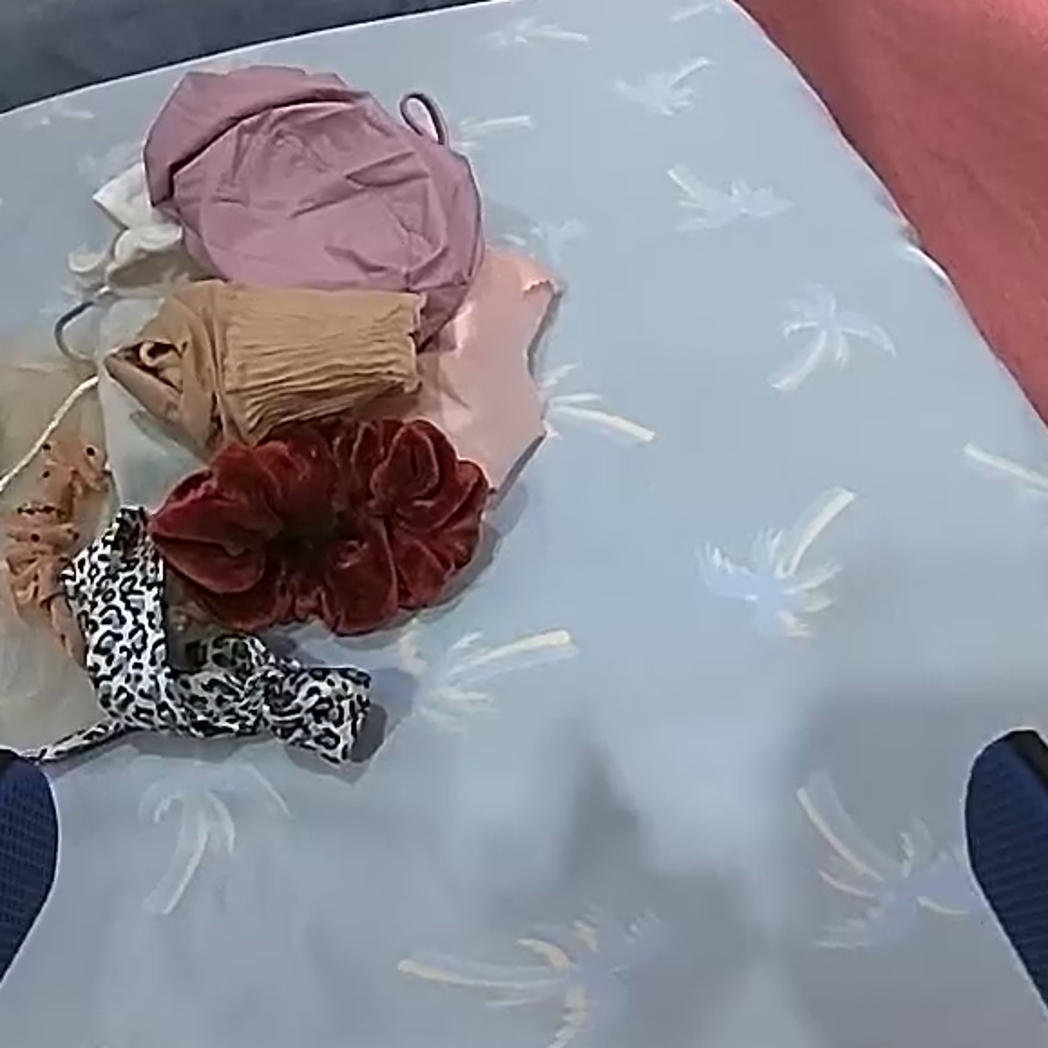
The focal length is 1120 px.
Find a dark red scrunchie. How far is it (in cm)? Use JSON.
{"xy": [330, 524], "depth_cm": 29.0}
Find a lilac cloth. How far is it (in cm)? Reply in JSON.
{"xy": [317, 198], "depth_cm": 32.8}
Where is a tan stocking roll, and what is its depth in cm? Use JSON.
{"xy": [281, 355], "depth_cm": 27.2}
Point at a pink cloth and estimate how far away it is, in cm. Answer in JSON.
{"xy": [498, 352], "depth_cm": 32.8}
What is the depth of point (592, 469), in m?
0.333
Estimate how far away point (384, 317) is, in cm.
27.3
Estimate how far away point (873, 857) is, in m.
0.238
